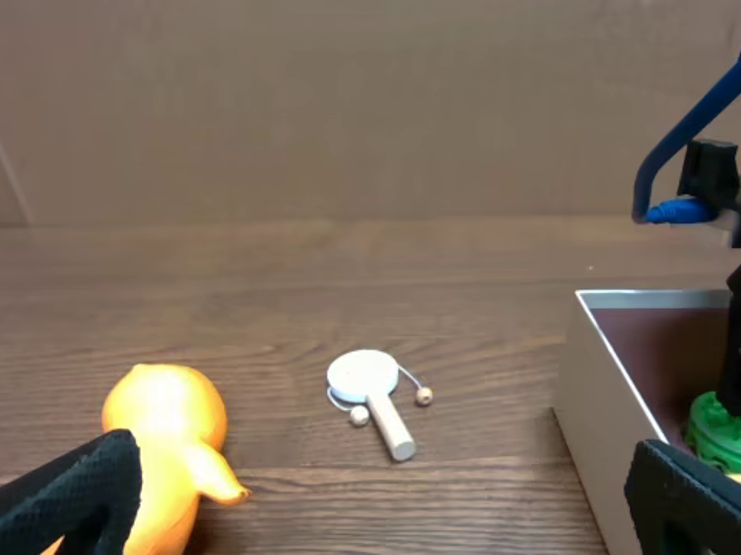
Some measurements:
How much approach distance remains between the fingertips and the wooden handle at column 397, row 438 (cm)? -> 15.3 cm
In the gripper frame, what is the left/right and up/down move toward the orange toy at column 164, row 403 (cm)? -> 11.8 cm to the left / 10.2 cm down
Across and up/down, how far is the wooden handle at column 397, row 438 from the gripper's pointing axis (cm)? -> 0.5 cm to the right / 14.2 cm down
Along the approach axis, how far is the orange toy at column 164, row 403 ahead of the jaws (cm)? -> 13.6 cm
